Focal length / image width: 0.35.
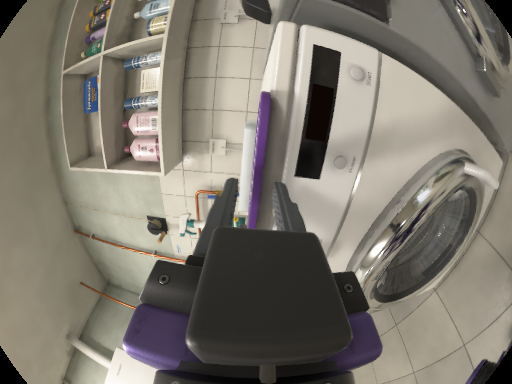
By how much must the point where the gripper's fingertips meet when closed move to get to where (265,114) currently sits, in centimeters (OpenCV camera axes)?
(0.9, -6.6, -1.7)

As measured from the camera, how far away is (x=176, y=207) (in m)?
0.955

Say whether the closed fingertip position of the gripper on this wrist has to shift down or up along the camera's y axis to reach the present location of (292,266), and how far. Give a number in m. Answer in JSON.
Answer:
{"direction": "down", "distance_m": 0.021}

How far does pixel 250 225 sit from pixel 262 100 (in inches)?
5.30

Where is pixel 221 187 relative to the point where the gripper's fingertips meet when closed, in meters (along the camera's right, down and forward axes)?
(-0.174, -0.019, 0.729)

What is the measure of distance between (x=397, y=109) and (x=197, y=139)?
782 millimetres

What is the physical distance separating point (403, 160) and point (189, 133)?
0.809 metres

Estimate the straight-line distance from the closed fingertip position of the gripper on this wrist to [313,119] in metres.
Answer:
0.093

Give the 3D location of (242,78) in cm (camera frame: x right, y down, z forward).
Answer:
(-5.8, -48.4, 66.2)

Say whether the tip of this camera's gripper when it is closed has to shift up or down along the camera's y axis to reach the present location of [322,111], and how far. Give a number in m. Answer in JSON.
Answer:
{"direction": "up", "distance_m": 0.080}

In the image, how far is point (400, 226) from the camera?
0.197 metres

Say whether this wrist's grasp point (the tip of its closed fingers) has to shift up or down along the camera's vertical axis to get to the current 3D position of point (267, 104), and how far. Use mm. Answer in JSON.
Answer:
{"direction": "up", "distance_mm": 76}

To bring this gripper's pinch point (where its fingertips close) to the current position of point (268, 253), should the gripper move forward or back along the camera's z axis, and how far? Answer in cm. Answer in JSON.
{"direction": "back", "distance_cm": 12.7}

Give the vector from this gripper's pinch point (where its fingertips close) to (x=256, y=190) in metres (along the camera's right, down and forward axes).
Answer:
(0.001, 0.002, 0.015)

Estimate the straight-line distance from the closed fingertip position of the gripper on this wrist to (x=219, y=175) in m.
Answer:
0.725

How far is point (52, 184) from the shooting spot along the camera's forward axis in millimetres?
787

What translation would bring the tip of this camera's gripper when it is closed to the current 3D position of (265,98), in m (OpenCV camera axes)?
(0.009, -0.083, -0.017)

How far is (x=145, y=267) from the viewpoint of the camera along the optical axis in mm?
1243

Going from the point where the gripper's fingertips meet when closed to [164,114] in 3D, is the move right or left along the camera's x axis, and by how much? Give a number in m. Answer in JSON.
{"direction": "left", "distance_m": 0.338}

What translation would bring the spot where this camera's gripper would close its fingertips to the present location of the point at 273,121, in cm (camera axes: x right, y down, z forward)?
(1.8, -6.9, 0.6)
